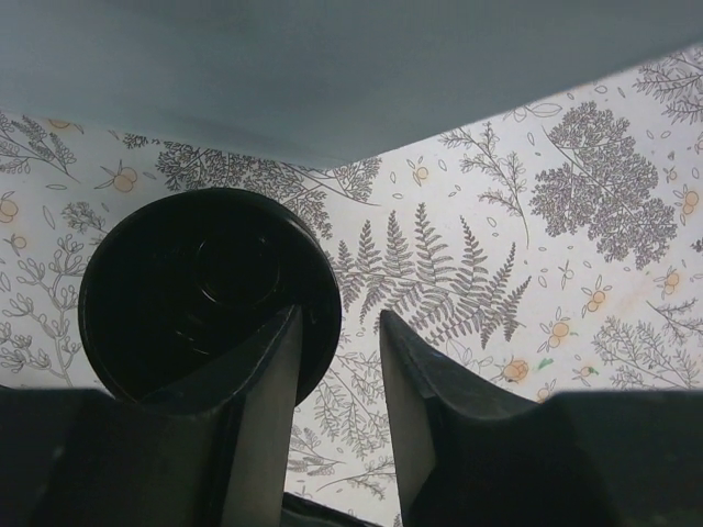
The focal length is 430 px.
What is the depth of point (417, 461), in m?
0.080
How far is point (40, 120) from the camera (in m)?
0.238
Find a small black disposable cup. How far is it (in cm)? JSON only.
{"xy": [181, 282], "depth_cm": 20.0}
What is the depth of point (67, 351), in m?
0.268
